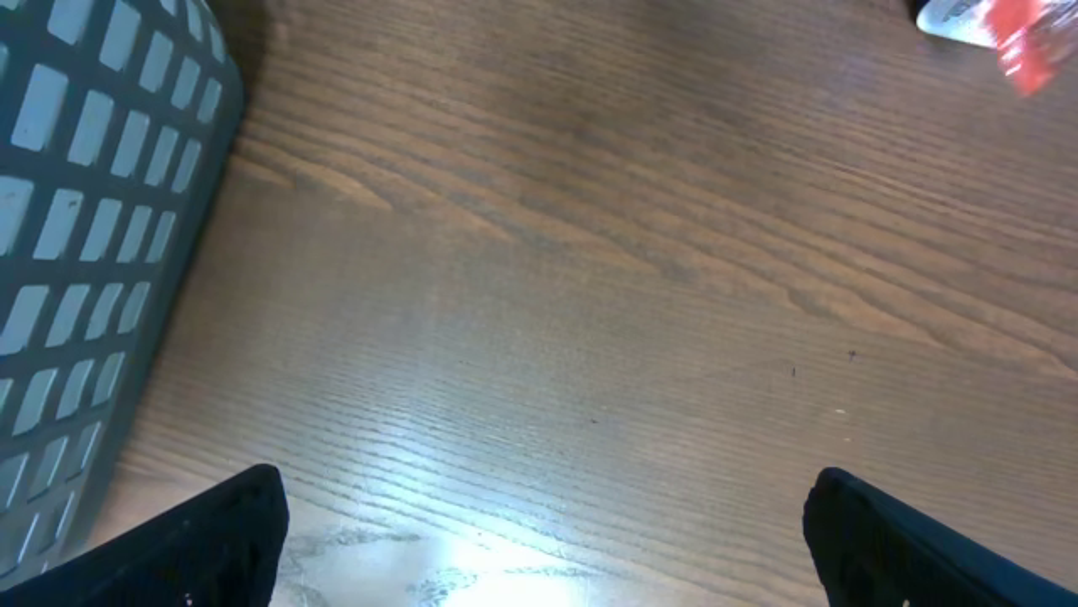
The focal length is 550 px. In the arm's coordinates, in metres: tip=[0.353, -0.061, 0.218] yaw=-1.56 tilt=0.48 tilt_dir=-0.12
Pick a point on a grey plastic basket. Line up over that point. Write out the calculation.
Grey plastic basket: pixel (122, 90)
Going straight down, the gripper lands at: (513, 367)
Gap right in the picture ≈ -0.150 m
Gap up in the picture ≈ 0.114 m
Picture right, in the arm's axes = (cos(yaw), sin(yaw)) = (cos(-1.56), sin(-1.56)) = (0.011, -1.000)
Picture up, in the arm's axes = (-sin(yaw), cos(yaw)) = (1.000, 0.011)
Move = gap right × picture right + gap up × picture up = -0.150 × (0.011, -1.000) + 0.114 × (1.000, 0.011) = (0.112, 0.151) m
New position = tip + move = (0.353, -0.061) + (0.112, 0.151) = (0.465, 0.090) m
Length of the move = √(0.112² + 0.151²) = 0.188 m
Lined up before the move (within 0.02 m)? 0.188 ≥ 0.02, so no
